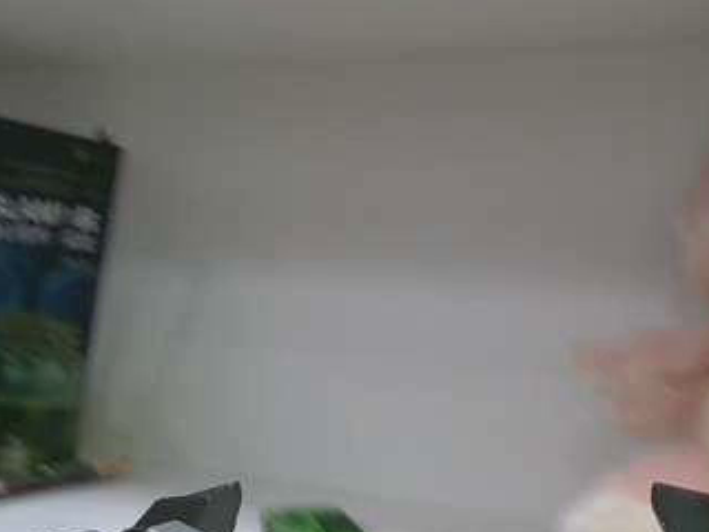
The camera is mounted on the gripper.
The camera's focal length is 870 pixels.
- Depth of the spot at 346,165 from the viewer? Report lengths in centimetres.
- 65.1 cm, roughly.
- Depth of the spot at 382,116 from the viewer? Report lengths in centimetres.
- 64.1 cm, roughly.
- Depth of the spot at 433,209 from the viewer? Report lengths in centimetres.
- 61.8 cm, roughly.
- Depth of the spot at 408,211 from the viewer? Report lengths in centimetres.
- 62.6 cm, roughly.
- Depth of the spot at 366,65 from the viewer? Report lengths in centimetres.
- 65.1 cm, roughly.
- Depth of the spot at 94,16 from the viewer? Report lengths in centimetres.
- 61.9 cm, roughly.
